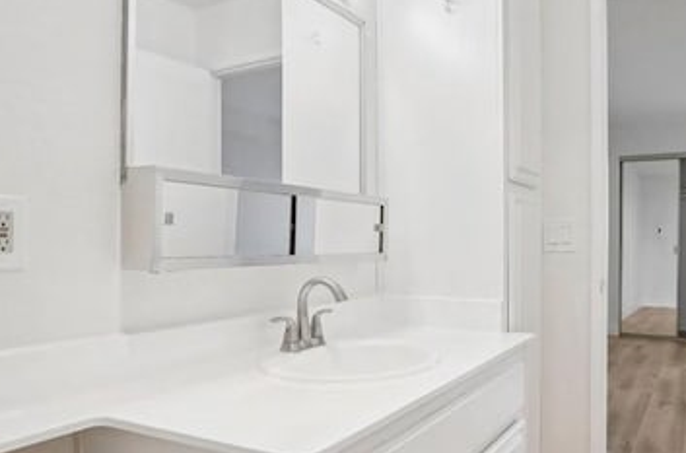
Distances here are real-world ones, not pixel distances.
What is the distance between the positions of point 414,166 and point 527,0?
0.76 m

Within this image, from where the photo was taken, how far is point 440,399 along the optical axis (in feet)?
3.90

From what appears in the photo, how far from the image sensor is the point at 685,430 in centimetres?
296

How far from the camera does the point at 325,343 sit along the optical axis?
5.02 ft

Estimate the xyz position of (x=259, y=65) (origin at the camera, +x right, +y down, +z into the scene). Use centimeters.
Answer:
(-22, -43, 153)

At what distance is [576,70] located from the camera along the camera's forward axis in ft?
6.95

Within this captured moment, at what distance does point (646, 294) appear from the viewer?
25.7 ft

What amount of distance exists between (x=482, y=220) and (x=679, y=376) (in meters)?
3.35

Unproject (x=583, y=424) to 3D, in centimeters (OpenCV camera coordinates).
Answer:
(91, 75, 205)

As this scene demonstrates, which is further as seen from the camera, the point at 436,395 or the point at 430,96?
the point at 430,96

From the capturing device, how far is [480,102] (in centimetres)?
187

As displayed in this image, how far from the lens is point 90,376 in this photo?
1.09m

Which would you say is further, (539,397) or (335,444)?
(539,397)

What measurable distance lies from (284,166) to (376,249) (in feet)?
1.62

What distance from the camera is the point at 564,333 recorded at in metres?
2.11

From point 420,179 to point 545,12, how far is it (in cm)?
89

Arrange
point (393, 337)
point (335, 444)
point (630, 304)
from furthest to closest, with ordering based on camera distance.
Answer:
1. point (630, 304)
2. point (393, 337)
3. point (335, 444)

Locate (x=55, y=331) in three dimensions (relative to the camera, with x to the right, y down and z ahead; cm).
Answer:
(-52, 19, 105)

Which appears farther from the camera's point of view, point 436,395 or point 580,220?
point 580,220

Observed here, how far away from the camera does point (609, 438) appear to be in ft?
9.46

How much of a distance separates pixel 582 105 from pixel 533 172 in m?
0.32

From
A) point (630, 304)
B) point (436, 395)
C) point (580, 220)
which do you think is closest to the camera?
point (436, 395)

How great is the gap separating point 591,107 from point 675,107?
12.9 feet
